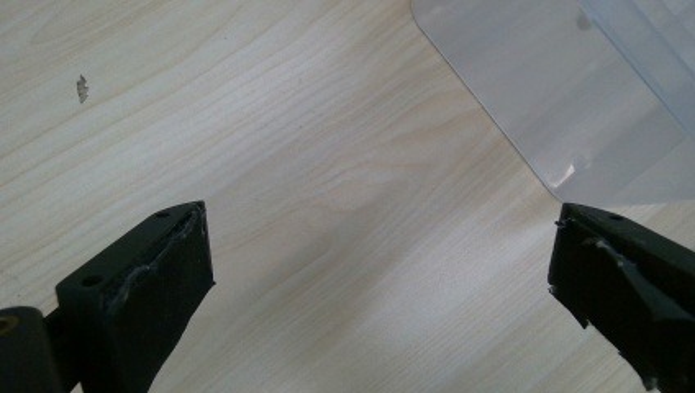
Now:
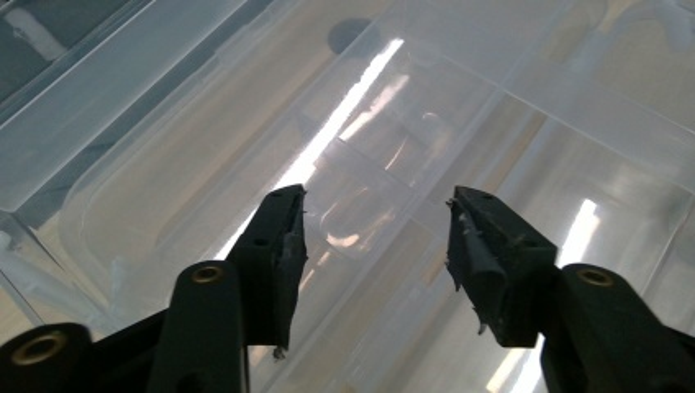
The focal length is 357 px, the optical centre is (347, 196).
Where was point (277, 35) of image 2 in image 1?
out of view
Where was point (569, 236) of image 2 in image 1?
out of view
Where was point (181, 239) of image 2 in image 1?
out of view
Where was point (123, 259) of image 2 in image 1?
out of view
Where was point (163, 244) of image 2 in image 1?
out of view
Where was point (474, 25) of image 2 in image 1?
out of view
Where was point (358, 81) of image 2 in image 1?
out of view
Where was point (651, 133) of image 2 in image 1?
out of view
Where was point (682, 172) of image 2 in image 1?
out of view
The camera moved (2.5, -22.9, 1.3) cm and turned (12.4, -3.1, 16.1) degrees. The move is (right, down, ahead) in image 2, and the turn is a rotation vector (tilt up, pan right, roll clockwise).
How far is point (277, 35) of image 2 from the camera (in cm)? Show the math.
Match in image 1: out of view, so can't triangulate
Depth by eye ~ 33.6 cm
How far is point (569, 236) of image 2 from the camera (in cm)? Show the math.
Match in image 1: out of view, so can't triangulate
Depth by eye ~ 25.7 cm
